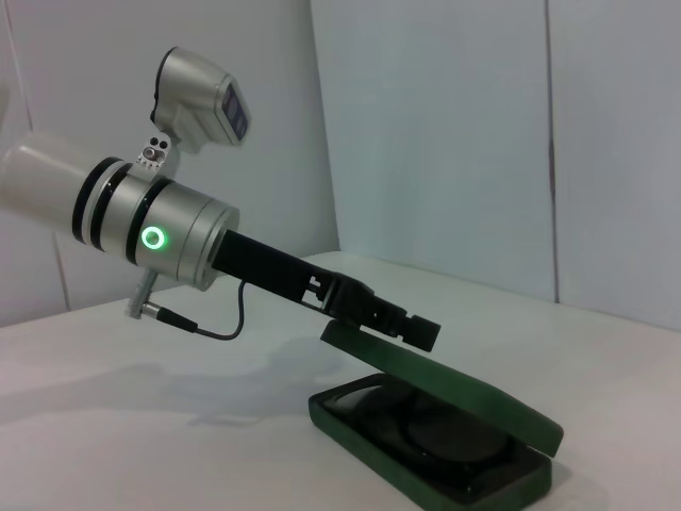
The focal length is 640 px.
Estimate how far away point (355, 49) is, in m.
0.829
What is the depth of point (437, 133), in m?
0.734
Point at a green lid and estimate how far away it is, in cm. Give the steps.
Position in the image: (454, 388)
Opposite edges: (437, 397), (452, 368)
Apparent span = sqrt((452 - 437)**2 + (397 - 368)**2) = 33 px
Actual span ~ 1.8 cm
Distance = focal length * actual span / apparent span = 640 * 1.8 / 33 = 34.9 cm
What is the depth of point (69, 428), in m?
0.476
